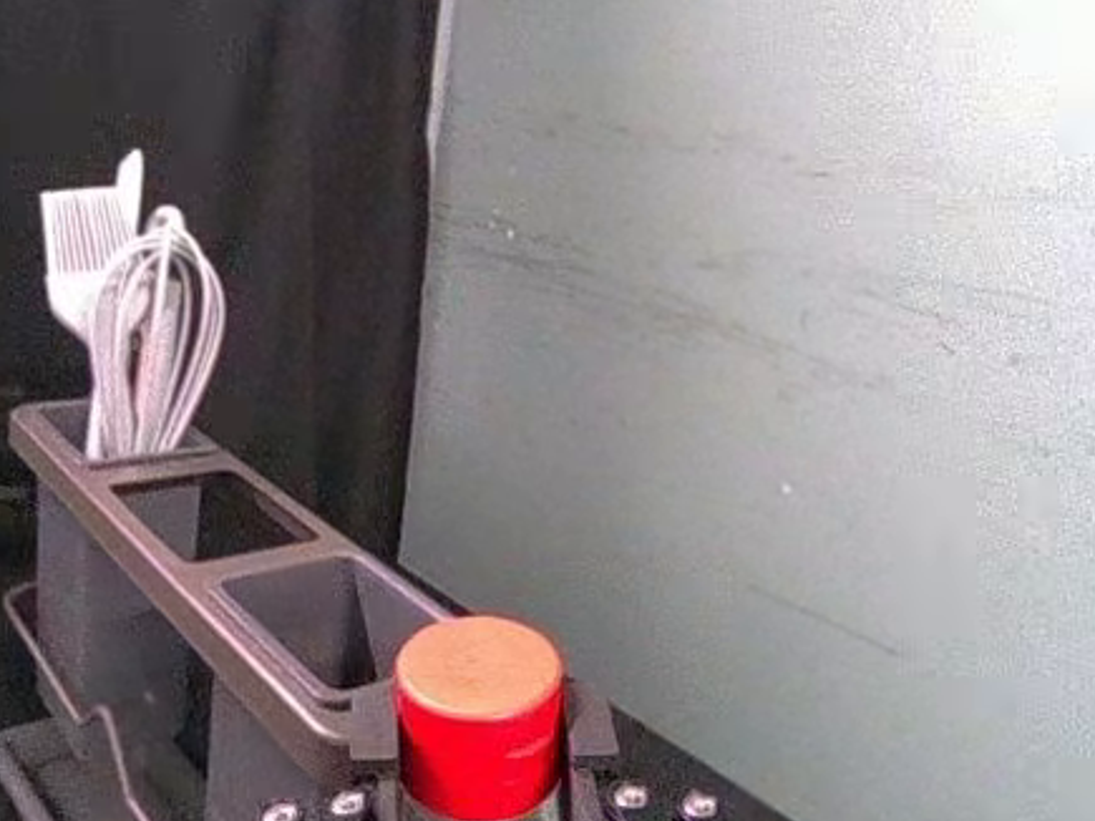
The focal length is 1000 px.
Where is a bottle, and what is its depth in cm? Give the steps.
Position in the image: (482, 719)
Opposite edges: (404, 777), (560, 767)
Apparent size = √((560 − 404)² + (777 − 767)²) = 156 px
Actual size ≈ 2.3 cm
Distance = focal length × actual size ÷ apparent size = 1000 × 2.3 ÷ 156 = 14.7 cm
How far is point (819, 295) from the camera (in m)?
0.719
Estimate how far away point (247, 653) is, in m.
0.238
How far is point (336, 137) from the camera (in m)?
0.983
